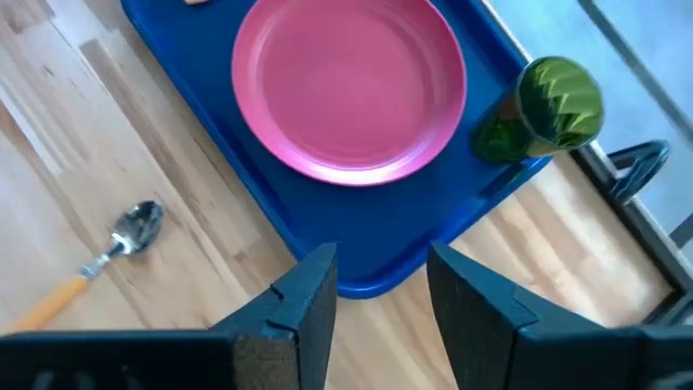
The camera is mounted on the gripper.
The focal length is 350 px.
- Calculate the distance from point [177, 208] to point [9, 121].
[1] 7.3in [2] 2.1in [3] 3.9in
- [1] 7.3in
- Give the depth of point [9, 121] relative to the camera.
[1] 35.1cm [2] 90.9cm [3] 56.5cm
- [1] 35.1cm
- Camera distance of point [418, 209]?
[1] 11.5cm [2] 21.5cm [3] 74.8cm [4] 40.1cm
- [4] 40.1cm
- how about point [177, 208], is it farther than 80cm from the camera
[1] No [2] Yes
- [1] No
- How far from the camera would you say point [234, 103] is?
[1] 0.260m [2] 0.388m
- [2] 0.388m
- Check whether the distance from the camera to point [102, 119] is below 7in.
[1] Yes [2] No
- [2] No
